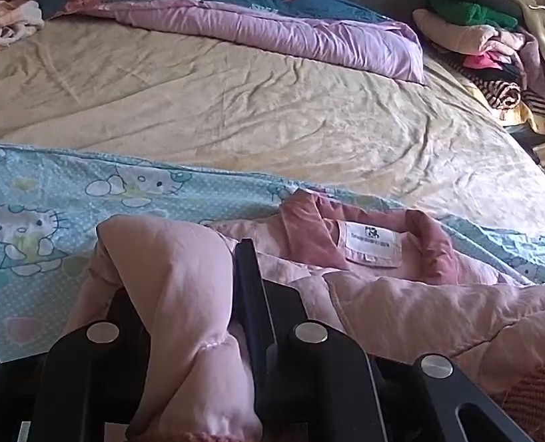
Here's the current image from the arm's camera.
Input: If I drew a straight line from the beige bed sheet at x=138, y=92 to pixel x=445, y=406, how long would it be, in centimeters?
Output: It's about 74.7 cm.
Input: Is the gap between the camera and the beige bed sheet at x=138, y=92 smaller than 100 cm? Return a boolean.
Output: True
Input: Depth reading at pixel x=200, y=26, in centimeters?
Output: Looks like 99.9 cm.
Input: How far from the camera would you say pixel x=132, y=134 is, in centimeters?
Output: It's about 59.0 cm away.
Input: Quick sanity check: pixel x=236, y=157 more than 91 cm out from the camera? Return a boolean.
Output: False
Input: What's the depth of pixel x=4, y=233 in this frame, in centimeters?
Output: Pixel x=4, y=233 sits about 36.7 cm away.
Input: Where along the depth axis is pixel x=306, y=373, counting from the camera, in centimeters?
Output: I'd say 7.6 cm.
Input: Pixel x=445, y=406 — depth, in centimeters?
Output: Roughly 6.2 cm.
